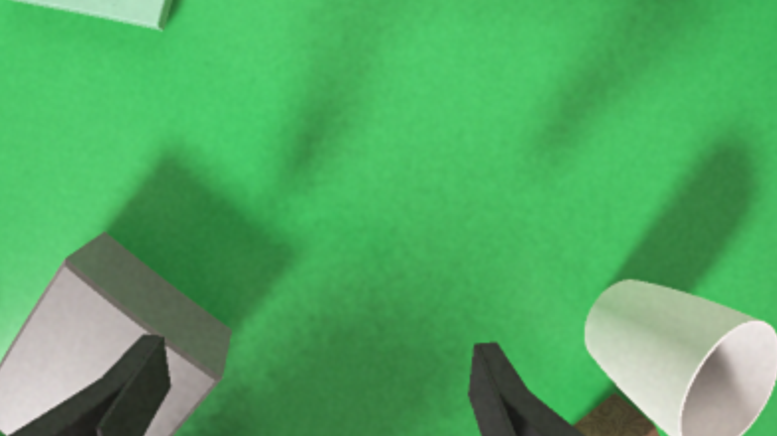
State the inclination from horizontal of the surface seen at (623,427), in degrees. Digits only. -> 90
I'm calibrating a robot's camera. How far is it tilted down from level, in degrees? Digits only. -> 74
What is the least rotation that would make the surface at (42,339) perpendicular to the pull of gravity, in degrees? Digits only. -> 0
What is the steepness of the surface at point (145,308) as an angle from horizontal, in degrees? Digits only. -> 89
